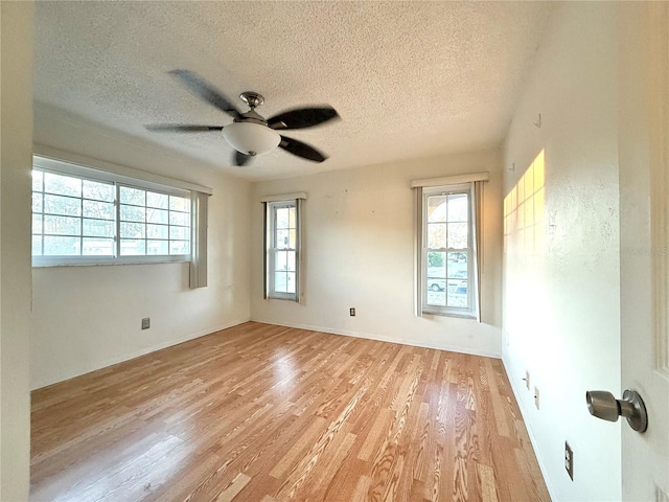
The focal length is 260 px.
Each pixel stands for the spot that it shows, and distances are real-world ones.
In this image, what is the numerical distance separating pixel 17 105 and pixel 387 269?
327 centimetres

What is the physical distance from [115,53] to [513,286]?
3.36 meters

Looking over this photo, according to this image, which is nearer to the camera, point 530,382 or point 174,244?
point 530,382

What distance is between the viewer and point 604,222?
2.65ft

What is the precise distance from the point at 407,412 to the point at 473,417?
461 millimetres

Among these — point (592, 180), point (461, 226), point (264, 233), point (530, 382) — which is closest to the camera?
point (592, 180)

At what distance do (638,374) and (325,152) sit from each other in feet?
9.98

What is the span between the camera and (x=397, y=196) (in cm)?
340

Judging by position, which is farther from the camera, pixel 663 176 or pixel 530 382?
pixel 530 382

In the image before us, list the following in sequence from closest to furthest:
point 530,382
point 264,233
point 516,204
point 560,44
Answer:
point 560,44 < point 530,382 < point 516,204 < point 264,233

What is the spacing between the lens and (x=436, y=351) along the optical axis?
3074mm

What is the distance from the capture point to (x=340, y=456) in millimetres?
1491

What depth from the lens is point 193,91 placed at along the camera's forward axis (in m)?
1.81

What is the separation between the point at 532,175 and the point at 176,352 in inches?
150

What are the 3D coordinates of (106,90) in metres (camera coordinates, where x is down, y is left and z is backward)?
(-1.20, 1.71, -1.92)

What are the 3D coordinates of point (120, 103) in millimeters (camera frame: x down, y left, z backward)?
(-1200, 1734, -2080)

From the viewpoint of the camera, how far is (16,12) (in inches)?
24.7

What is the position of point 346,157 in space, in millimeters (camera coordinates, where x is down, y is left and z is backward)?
(-1191, -153, -3266)

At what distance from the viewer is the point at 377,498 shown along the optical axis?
125cm

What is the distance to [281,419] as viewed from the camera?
1.82m

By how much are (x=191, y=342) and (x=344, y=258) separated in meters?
2.32

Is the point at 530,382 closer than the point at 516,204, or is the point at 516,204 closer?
the point at 530,382

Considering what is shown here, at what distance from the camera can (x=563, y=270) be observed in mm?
1129
